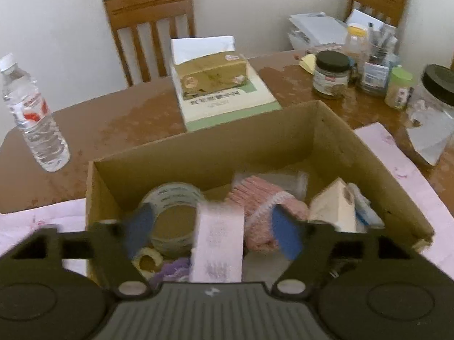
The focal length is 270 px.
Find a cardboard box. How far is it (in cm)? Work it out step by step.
Position in the image: (224, 70)
Edge pixels: (206, 55), (215, 91)
Size in the image = √((215 − 206)² + (91 − 55)²) = 37 px
True size ≈ 7.1 cm
Distance = focal length × true size / size in the image = 270 × 7.1 / 37 = 51.8 cm
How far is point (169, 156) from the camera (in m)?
0.308
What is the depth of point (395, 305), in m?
0.044
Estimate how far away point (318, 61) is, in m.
0.464
